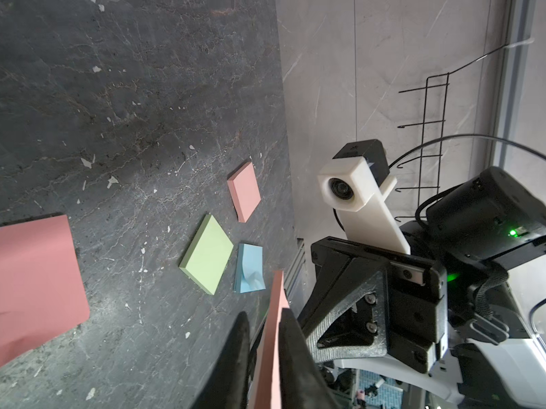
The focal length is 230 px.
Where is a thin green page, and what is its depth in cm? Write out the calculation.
Position in the image: (204, 261)
Endpoints: (195, 282), (222, 229)
Apparent size = sqrt((222 - 195)^2 + (282 - 229)^2) = 59 px
Physical size: about 7.7 cm
Distance = focal length * physical size / apparent size = 230 * 7.7 / 59 = 30.0 cm
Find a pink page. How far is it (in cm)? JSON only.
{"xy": [11, 291], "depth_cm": 14.6}
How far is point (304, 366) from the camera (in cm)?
6.5
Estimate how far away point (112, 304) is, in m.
0.205
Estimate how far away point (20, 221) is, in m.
0.151
